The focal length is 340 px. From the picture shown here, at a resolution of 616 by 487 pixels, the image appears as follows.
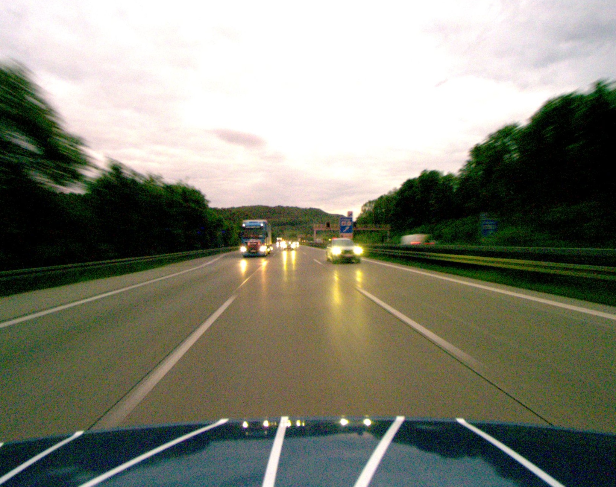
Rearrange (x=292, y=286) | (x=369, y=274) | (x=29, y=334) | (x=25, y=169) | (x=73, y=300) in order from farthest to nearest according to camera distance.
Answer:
(x=25, y=169), (x=369, y=274), (x=292, y=286), (x=73, y=300), (x=29, y=334)

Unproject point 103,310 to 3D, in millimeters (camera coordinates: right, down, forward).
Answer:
(-5296, 1721, 8478)

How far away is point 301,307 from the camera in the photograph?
8.48 metres

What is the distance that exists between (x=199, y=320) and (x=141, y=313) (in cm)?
177

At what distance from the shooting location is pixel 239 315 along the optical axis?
7.71 metres

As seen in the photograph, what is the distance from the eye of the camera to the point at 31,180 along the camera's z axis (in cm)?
1951

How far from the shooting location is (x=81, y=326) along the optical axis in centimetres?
675

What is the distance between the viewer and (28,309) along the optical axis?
858cm

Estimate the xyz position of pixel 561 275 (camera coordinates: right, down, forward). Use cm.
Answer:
(677, 88, 972)

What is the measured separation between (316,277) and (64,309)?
9.45 m

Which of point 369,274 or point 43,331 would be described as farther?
point 369,274

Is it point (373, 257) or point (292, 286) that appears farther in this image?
point (373, 257)

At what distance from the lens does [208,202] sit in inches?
2160

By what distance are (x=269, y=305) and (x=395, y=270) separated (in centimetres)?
1042

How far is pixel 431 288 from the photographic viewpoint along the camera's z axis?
37.0 feet

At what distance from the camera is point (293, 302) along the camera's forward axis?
9101 mm

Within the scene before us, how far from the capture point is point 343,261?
2541 centimetres

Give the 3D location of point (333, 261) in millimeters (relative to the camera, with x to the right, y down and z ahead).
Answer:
(1825, 1329, 26014)

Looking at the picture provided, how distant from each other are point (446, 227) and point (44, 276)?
3034 inches

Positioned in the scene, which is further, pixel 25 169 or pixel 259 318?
pixel 25 169

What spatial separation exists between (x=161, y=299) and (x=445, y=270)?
12.1 metres

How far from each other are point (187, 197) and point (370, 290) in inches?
1613

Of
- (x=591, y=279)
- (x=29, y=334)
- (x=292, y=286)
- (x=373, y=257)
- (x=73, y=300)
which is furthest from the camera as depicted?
(x=373, y=257)
